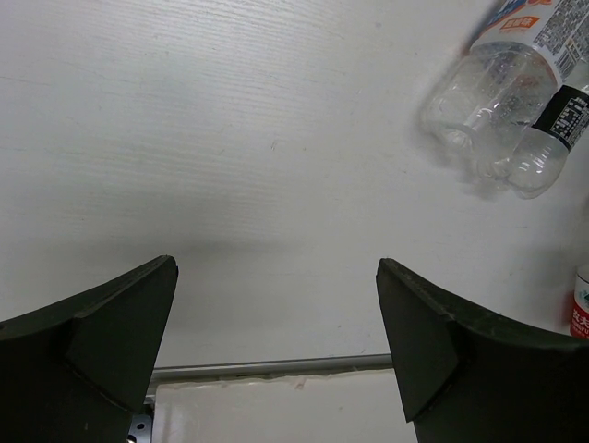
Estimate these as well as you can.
The distance between the lens and the spot at [393, 116] is 0.30 m.
Along the optical axis, the spot at [255, 175] is offset behind the spot at [117, 37] by 0.06 m.
The distance from the camera to the spot at [102, 427] is 0.09 m.
The spot at [318, 178] has a depth from the camera of 0.30 m.
Measured from the camera, the spot at [426, 43] is 0.29 m away.
Straight-line distance, the spot at [255, 175] to the spot at [393, 116]: 0.13 m.
